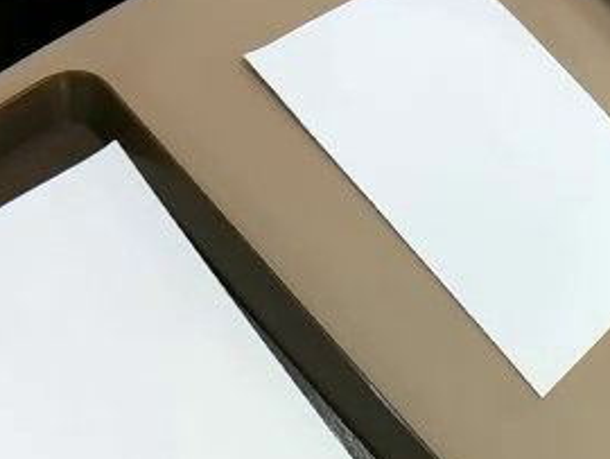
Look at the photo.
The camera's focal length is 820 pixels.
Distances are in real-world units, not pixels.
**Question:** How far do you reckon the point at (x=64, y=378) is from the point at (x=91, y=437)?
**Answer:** About 1.4 inches

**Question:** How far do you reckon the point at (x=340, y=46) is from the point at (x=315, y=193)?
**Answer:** About 4.8 inches

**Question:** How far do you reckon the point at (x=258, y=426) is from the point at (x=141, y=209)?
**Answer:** About 5.7 inches

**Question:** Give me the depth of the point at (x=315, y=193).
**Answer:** About 20.1 inches

